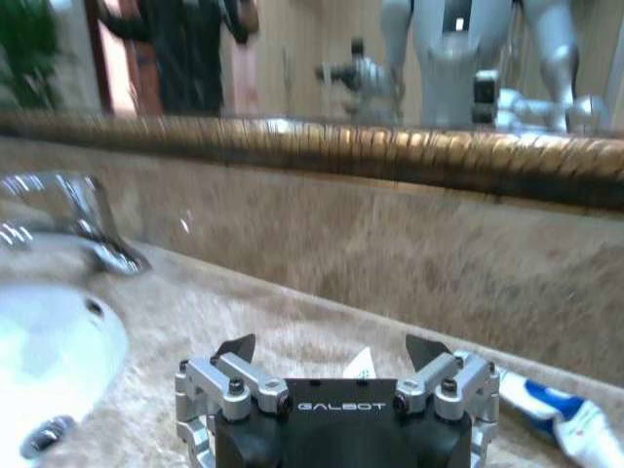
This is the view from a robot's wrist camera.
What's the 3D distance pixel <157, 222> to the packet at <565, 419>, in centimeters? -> It's about 57.9 cm.
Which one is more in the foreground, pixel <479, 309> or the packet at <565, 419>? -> the packet at <565, 419>
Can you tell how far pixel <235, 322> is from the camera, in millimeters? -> It's about 400 mm away.
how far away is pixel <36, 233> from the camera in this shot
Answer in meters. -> Roughly 0.425 m from the viewpoint.
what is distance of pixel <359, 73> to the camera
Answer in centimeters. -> It's roughly 95.0 cm from the lens.
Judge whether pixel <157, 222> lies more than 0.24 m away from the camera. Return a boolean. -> True
